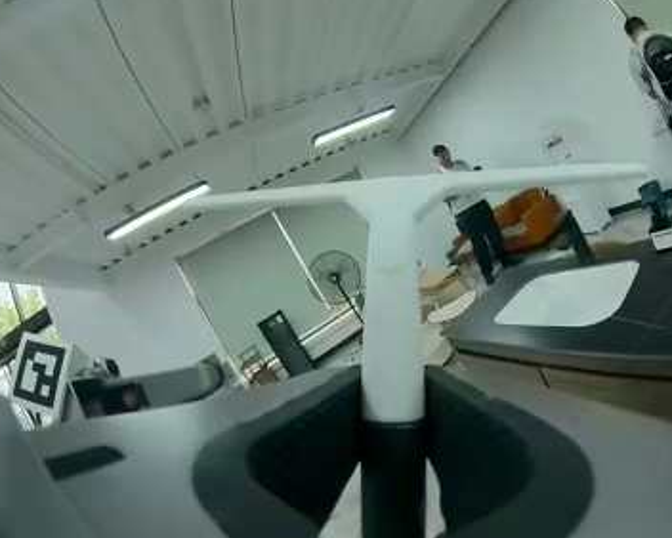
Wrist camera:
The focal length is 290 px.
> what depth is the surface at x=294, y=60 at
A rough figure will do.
Roughly 208 centimetres from the viewpoint.
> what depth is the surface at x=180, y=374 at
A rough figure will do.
Roughly 24 centimetres from the viewpoint.
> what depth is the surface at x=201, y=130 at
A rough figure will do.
Roughly 242 centimetres from the viewpoint.
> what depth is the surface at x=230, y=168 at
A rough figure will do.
Roughly 345 centimetres from the viewpoint.
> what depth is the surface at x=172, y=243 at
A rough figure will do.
Roughly 427 centimetres from the viewpoint.
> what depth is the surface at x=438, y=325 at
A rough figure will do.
Roughly 211 centimetres from the viewpoint.
